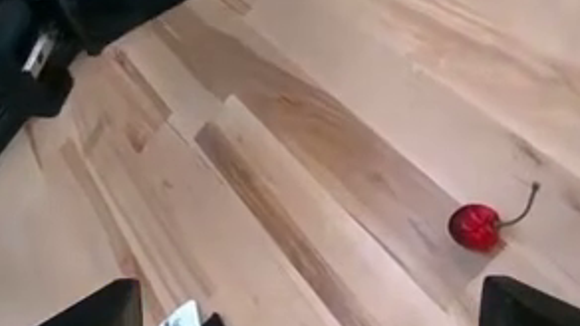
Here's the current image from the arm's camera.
If you measured straight from the spot at 92,239 to the spot at 569,253 with a ruler, what would you get? (Unit: m) No need to be exact. Around 0.34 metres
please estimate depth for the cherry at 473,225
(Unit: m) No need to be exact. Around 0.30 metres
How far back from the lens is the spot at 569,253? (Unit: m) No need to be exact. Around 0.28 metres
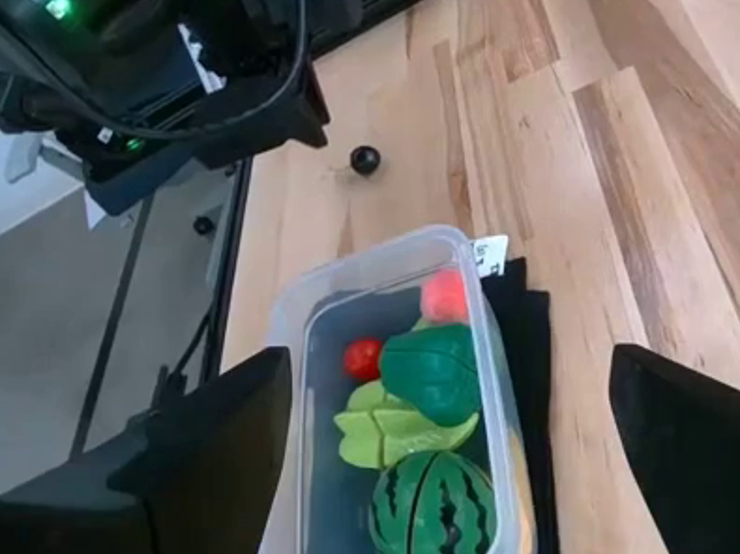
If you measured straight from the small white tag at 493,253 to the spot at 514,111 with a ruler, what would you get? (Unit: m) No need to be exact. Around 0.13 metres
please estimate depth for the small white tag at 493,253
(Unit: m) No need to be exact. Around 0.38 metres
How far back from the lens is the spot at 680,223? (Unit: m) No need to be exact. Around 0.33 metres
